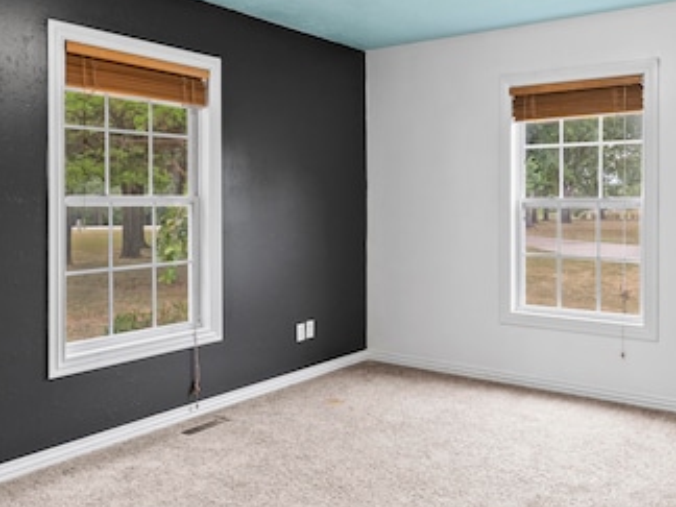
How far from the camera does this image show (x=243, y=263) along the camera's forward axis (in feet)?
15.3

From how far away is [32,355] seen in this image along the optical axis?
3610mm

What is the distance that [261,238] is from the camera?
478 centimetres

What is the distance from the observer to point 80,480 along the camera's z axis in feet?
11.5

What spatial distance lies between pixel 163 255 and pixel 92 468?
126 centimetres

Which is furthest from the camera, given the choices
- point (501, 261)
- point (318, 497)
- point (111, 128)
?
point (501, 261)

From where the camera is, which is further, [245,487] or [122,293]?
[122,293]

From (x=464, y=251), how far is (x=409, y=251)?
477 millimetres

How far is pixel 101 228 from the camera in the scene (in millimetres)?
3953

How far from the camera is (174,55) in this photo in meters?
4.09

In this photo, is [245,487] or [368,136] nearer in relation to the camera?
[245,487]

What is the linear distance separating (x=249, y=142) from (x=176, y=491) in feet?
7.21

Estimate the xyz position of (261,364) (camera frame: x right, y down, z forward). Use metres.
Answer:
(-0.49, 0.71, 4.82)

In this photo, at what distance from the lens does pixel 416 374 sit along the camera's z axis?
17.2 ft

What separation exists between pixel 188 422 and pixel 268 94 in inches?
83.2

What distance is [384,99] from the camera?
214 inches

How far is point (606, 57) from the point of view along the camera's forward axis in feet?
14.2

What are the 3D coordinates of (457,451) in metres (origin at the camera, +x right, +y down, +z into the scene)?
(0.62, 1.00, 3.70)

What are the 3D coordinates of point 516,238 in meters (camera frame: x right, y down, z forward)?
(1.27, -0.11, 4.92)

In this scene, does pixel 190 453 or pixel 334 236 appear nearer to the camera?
pixel 190 453

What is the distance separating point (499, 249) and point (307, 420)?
177 centimetres

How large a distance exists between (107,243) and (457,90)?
2623 mm

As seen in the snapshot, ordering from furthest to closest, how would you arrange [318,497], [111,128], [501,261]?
[501,261] > [111,128] > [318,497]
